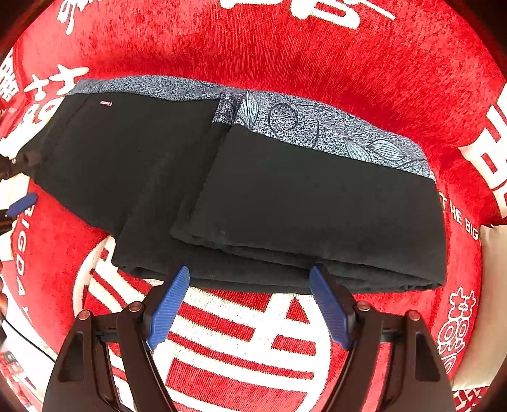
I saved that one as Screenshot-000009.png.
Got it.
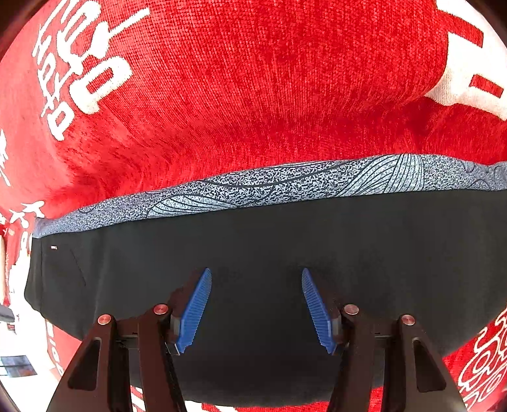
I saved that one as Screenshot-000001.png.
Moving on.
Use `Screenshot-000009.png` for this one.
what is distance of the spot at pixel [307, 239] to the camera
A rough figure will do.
12 cm

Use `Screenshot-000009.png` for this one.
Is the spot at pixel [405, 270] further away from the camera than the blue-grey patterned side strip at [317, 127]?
no

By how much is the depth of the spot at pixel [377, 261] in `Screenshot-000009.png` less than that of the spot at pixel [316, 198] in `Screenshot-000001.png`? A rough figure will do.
3 cm

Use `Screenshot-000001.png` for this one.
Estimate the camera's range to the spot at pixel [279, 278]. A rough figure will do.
12 cm

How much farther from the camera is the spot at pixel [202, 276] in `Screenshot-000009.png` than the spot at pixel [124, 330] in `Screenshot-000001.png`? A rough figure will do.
7 cm

